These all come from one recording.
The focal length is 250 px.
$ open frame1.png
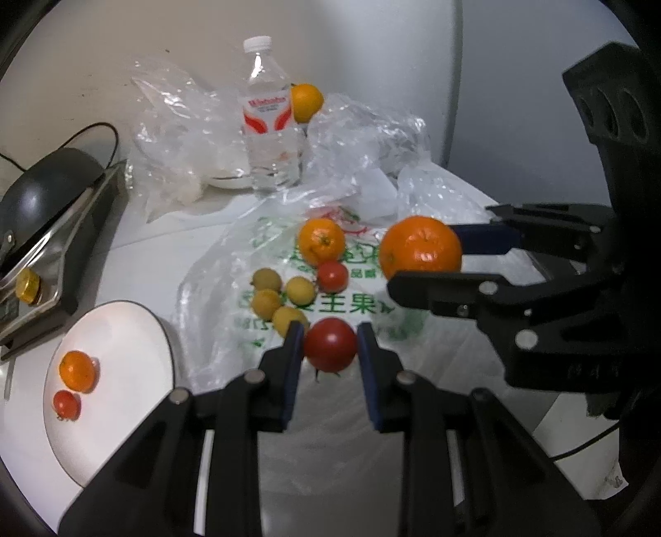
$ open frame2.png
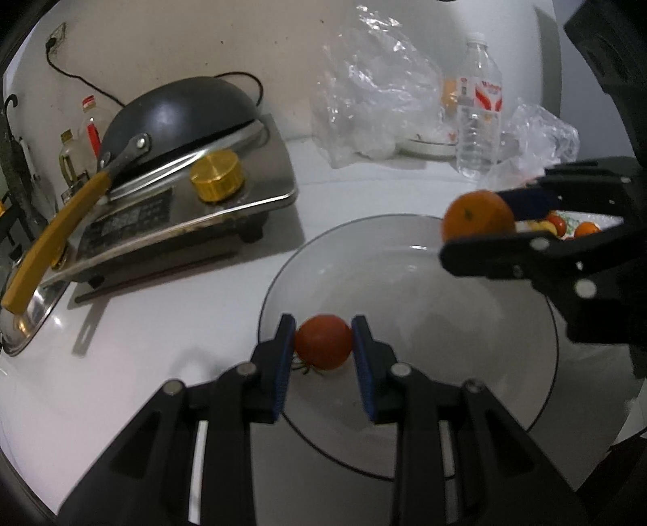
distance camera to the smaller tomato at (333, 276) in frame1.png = 212 millimeters
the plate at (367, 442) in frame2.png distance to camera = 87 millimeters
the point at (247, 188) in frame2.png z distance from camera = 171 millimeters
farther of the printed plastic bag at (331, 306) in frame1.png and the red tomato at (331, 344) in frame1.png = The printed plastic bag
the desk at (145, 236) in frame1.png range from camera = 301 millimeters
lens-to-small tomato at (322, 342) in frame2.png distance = 104 millimeters
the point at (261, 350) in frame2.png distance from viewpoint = 91 millimeters
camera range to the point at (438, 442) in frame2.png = 43 millimeters
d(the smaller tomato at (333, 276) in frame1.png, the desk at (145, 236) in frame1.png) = 294 millimeters
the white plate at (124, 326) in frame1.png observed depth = 171 millimeters
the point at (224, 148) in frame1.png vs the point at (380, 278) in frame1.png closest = The point at (380, 278) in frame1.png
